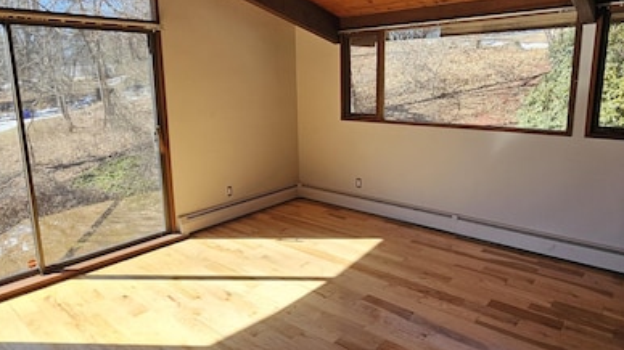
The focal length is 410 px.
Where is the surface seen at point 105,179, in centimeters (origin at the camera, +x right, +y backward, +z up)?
(-175, -343, -3)

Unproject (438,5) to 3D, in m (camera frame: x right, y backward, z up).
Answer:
(1.14, -3.60, 1.55)

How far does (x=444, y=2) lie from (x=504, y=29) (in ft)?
1.84

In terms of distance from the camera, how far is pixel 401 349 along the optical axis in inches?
92.7

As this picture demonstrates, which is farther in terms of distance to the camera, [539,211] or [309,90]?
[309,90]

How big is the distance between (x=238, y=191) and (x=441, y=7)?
2.80 metres

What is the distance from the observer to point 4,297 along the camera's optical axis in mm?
2876

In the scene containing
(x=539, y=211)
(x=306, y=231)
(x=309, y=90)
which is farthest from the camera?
(x=309, y=90)

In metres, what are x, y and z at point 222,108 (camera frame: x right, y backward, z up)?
(-0.95, -4.25, 0.71)

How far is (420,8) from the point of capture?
3.72 m

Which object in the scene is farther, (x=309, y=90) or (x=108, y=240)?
(x=309, y=90)

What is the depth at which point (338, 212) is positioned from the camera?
15.3 feet

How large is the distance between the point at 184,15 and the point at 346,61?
5.84 feet

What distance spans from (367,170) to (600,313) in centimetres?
249

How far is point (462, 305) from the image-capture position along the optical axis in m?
2.76

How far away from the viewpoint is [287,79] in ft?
16.1

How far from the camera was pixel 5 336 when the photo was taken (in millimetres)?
2506

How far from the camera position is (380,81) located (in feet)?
14.1

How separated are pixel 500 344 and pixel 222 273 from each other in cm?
202

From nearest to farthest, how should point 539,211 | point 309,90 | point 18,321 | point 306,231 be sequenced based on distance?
point 18,321, point 539,211, point 306,231, point 309,90

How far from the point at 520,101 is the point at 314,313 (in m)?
2.47

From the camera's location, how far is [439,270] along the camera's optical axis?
325cm

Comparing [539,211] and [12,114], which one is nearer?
[12,114]
